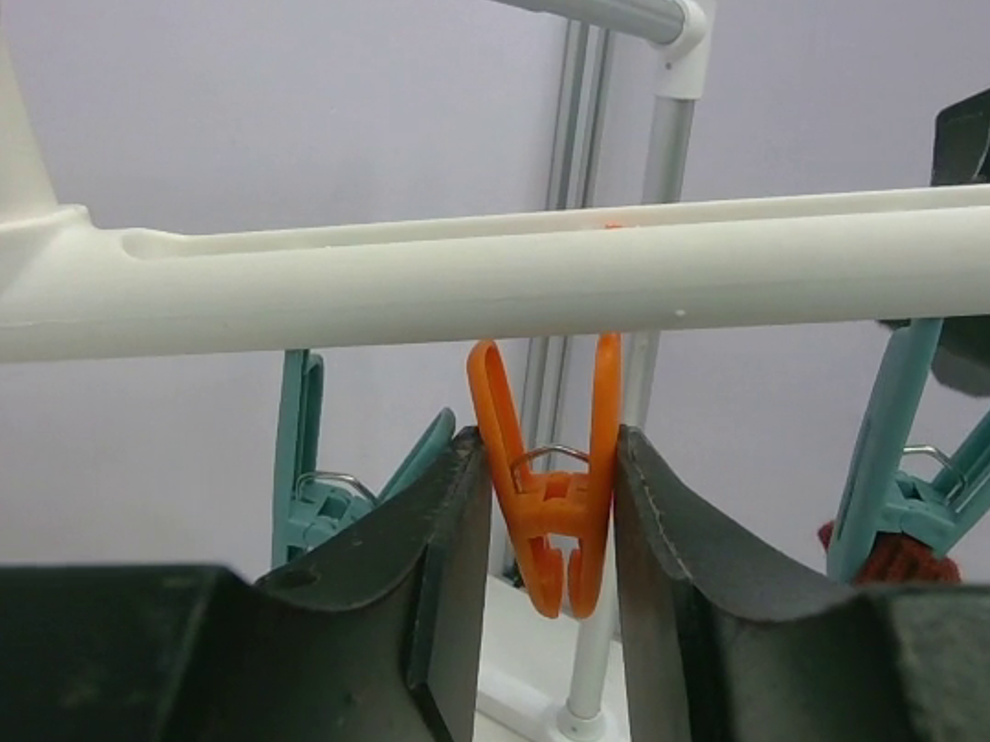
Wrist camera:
### If you traced a finger across the picture starting from its right side, would it hit the teal clip at (x=318, y=504) after the orange clip at (x=555, y=504)?
Yes.

### If I'm looking into the lens and want the orange clip at (x=555, y=504) moved next to the teal clip at (x=318, y=504), do I move it to my left or right?
Right.

